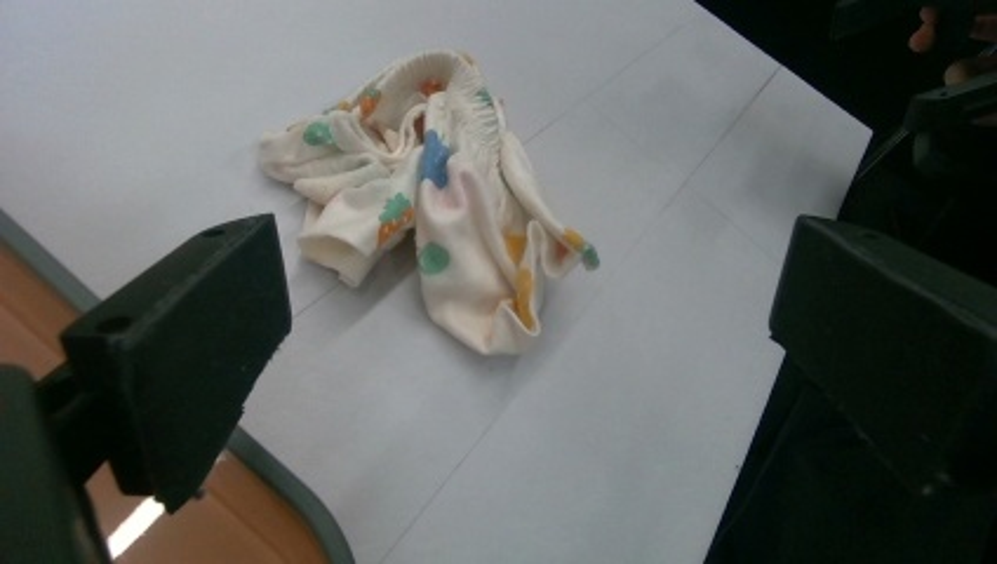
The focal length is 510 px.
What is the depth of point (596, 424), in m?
0.237
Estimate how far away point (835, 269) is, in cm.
7.5
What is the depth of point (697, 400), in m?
0.264
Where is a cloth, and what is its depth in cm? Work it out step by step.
Position in the image: (405, 160)
Endpoints: (341, 277), (525, 159)
Span in the image = sqrt((525 - 341)^2 + (277 - 159)^2) = 219 px
Actual span: about 10.4 cm
Depth = focal length * actual span / span in the image = 510 * 10.4 / 219 = 24.2 cm
